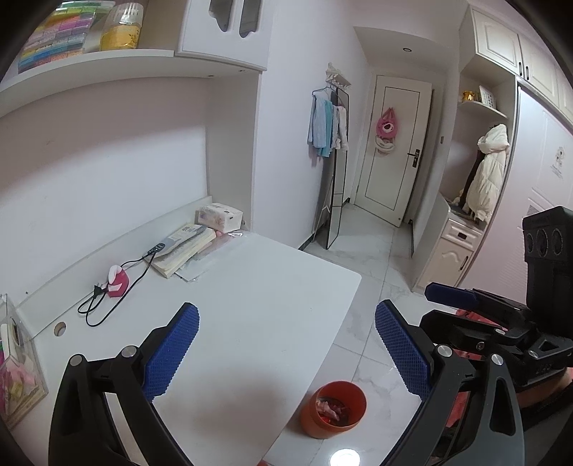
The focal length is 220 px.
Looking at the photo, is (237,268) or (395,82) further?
(395,82)

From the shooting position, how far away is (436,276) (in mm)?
1436

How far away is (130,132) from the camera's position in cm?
40.3

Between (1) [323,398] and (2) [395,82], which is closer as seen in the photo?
(1) [323,398]

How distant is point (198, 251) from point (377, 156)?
269.9 centimetres

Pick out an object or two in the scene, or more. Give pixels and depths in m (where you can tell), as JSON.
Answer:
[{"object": "mirror", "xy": [337, 201]}, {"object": "orange bin", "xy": [334, 408], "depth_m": 0.778}, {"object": "clear organiser", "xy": [18, 373]}, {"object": "tissue box", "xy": [219, 216], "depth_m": 0.651}]

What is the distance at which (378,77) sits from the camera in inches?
78.83

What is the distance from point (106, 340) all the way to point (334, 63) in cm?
194.8

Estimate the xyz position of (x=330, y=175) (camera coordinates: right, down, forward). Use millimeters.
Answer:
(424, -661, 1963)

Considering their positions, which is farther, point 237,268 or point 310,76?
point 310,76

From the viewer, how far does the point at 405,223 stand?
2.789 m

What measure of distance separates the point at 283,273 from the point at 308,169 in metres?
1.116

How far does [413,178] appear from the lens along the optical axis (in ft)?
7.484

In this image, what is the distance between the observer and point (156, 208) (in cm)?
57.7

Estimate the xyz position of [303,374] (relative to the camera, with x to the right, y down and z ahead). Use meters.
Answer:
(0.035, 0.234, 0.351)

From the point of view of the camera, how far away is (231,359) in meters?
0.363

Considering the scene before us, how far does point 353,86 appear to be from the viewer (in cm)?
167.7

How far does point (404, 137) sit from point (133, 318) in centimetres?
290.6
